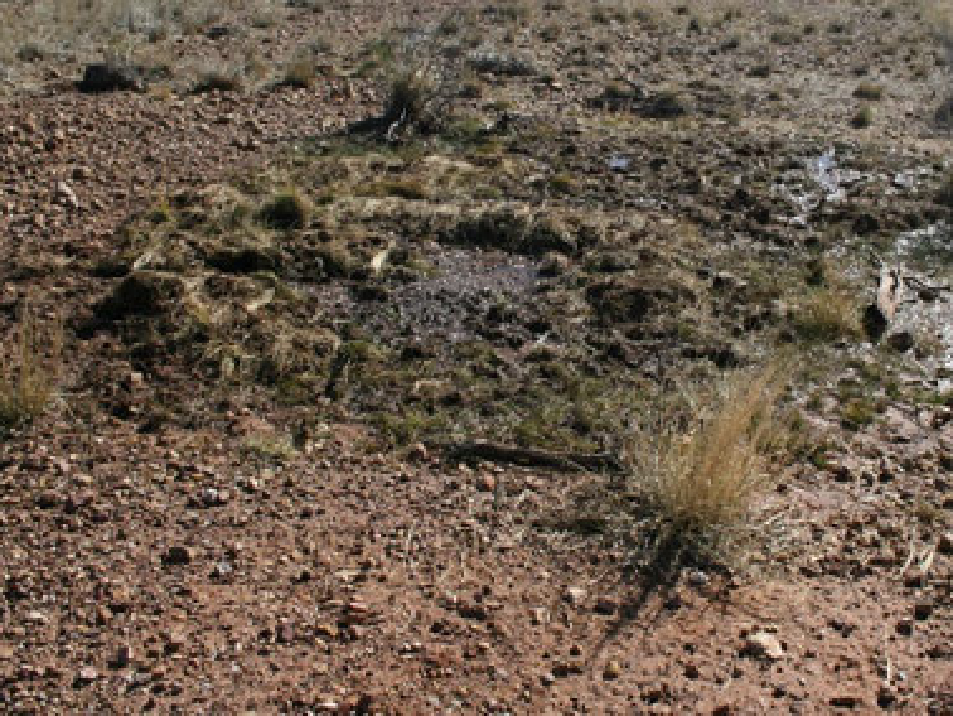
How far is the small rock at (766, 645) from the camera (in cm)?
326.4
